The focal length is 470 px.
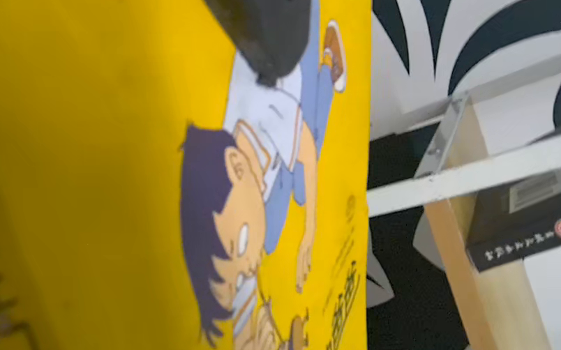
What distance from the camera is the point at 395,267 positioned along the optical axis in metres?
0.567

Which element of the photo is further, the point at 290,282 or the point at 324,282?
the point at 324,282

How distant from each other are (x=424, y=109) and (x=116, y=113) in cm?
49.0

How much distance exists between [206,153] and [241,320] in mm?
34

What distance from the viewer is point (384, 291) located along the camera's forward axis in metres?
0.577

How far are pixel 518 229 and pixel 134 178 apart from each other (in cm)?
20.4

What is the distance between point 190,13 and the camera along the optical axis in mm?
68

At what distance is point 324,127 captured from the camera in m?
0.134

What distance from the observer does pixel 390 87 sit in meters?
0.518

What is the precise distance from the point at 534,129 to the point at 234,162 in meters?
0.467

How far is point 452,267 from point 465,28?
0.313 meters

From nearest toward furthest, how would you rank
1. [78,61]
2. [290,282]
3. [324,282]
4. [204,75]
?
[78,61] < [204,75] < [290,282] < [324,282]

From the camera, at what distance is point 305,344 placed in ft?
0.423

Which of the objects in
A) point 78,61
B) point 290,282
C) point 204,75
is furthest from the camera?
point 290,282

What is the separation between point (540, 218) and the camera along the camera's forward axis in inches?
8.64

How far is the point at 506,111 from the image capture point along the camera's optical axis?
0.489 meters

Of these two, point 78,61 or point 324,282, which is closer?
point 78,61

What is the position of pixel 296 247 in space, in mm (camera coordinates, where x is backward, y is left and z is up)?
(-121, -3, -17)

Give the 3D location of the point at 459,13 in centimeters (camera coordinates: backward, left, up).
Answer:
(-47.9, -16.5, 14.5)

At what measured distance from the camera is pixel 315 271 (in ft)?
0.444

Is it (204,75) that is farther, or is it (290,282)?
(290,282)

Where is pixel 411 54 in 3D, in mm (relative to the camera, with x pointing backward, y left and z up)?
(-504, -127, 116)

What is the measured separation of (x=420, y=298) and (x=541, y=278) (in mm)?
117
